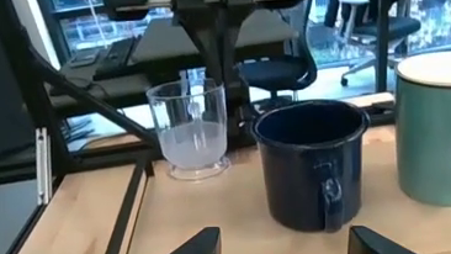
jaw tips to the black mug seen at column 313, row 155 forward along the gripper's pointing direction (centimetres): 20.1
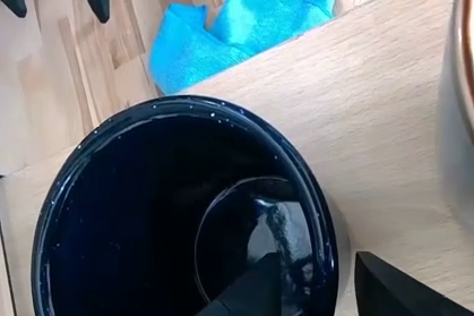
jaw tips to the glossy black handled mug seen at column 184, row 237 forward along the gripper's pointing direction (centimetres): 6.1
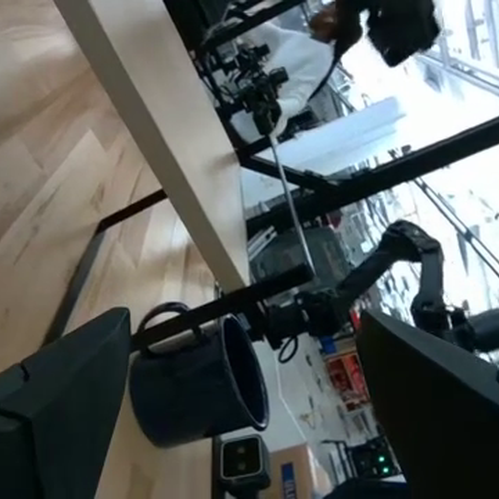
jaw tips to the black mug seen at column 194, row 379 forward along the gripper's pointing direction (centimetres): 20.9
